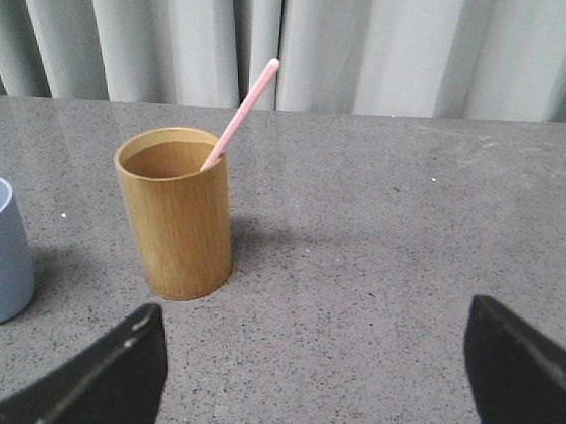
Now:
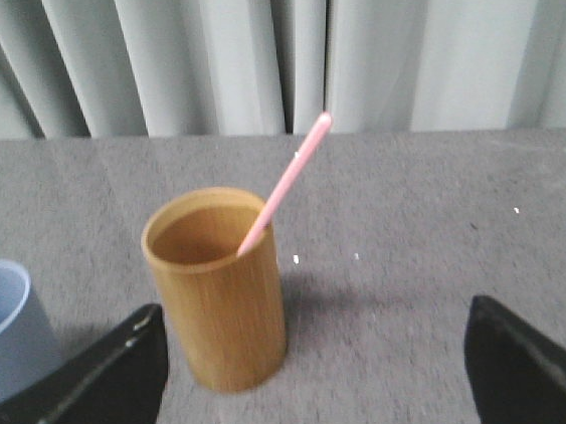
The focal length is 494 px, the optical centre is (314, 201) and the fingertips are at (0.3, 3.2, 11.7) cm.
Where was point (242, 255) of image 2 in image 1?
[201, 173]
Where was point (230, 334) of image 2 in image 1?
[185, 241]
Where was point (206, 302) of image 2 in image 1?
[167, 209]
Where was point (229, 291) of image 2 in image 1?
[188, 202]
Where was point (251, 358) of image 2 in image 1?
[202, 266]
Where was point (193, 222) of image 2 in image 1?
[157, 151]
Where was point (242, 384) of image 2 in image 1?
[192, 290]
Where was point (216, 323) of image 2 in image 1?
[174, 229]
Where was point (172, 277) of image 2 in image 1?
[140, 184]
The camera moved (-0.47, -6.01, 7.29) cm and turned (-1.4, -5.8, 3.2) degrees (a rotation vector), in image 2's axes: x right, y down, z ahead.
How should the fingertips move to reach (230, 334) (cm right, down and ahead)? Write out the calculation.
Same point in image 1: (185, 241)
Lens distortion: small
Without the rotation = (185, 241) rotated by (1.4, 5.8, -3.2) degrees = (239, 234)
Shift in y = 234 - 334 = -100 px
Pixels from centre = 234 - 201 = 33 px
Depth = (focal length * move down - pixels from centre * move ahead) / shift = (494 * (-6.01) - 33 * 7.29) / (-100) = (-2968.94 - 240.57) / (-100) = -3209.51 / (-100) = 32.1 cm
Right of the camera = (x - centre x) * depth / focal length = (230 - 314) * 32.1 / 494 = -5.5 cm
Down from the camera = (y - centre y) * depth / focal length = (334 - 201) * 32.1 / 494 = 8.6 cm
Offset = (right, down, depth) - fingertips = (-5.5, 8.6, 32.1) - (0.3, 3.2, 11.7) = (-5.8, 5.4, 20.4) cm
Between the fingers? no
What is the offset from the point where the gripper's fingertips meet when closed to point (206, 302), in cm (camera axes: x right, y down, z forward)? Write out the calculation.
Same point in image 1: (167, 209)
Lens distortion: small
Without the rotation = (167, 209) rotated by (1.4, 5.8, -3.2) degrees = (220, 203)
Shift in y = 203 - 302 = -99 px
Pixels from centre = 203 - 201 = 2 px
Depth = (focal length * move down - pixels from centre * move ahead) / shift = (494 * (-6.01) - 2 * 7.29) / (-99) = (-2968.94 - 14.58) / (-99) = -2983.52 / (-99) = 30.1 cm
Right of the camera = (x - centre x) * depth / focal length = (206 - 314) * 30.1 / 494 = -6.6 cm
Down from the camera = (y - centre y) * depth / focal length = (302 - 201) * 30.1 / 494 = 6.2 cm
Offset = (right, down, depth) - fingertips = (-6.6, 6.2, 30.1) - (0.3, 3.2, 11.7) = (-6.9, 3.0, 18.4) cm
Between the fingers? no
